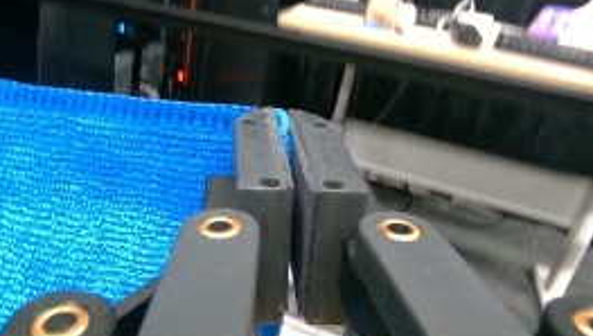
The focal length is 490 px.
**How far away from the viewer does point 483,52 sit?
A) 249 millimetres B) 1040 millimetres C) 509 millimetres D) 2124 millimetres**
B) 1040 millimetres

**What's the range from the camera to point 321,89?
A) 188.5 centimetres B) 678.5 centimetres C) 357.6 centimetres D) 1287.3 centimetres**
A) 188.5 centimetres

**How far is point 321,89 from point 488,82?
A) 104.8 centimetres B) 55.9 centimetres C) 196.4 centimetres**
A) 104.8 centimetres

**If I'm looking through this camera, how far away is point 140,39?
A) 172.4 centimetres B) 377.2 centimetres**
A) 172.4 centimetres

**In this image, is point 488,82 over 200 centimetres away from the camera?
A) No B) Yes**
A) No

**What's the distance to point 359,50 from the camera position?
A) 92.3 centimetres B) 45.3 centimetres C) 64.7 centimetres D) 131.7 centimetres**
A) 92.3 centimetres

